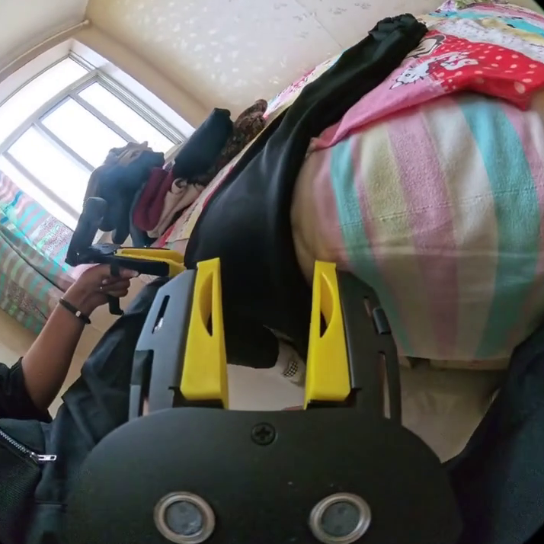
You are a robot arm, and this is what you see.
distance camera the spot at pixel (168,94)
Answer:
Around 1.636 metres.
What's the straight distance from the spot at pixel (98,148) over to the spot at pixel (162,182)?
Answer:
They're about 1.689 metres apart.
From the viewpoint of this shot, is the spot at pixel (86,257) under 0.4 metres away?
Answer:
yes
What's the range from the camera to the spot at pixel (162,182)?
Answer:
Depth: 0.675 metres.
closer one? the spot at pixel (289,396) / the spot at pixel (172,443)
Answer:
The spot at pixel (172,443), I think.
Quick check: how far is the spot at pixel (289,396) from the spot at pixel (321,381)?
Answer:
approx 0.886 metres
